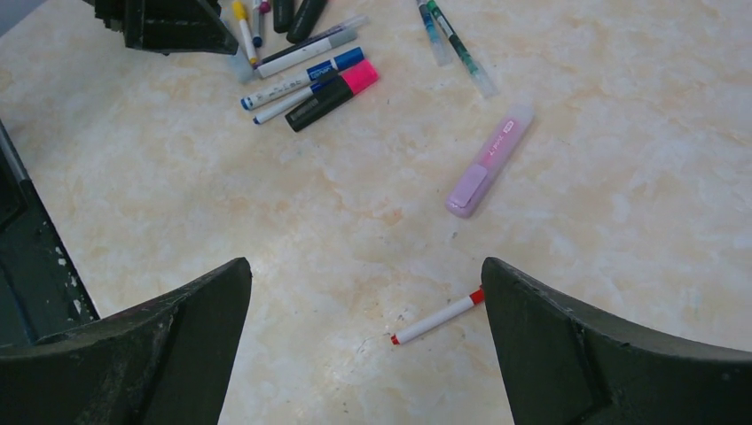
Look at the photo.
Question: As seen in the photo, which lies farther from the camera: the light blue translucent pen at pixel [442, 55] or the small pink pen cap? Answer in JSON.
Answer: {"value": "light blue translucent pen"}

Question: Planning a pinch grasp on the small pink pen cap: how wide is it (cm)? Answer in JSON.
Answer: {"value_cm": 2.5}

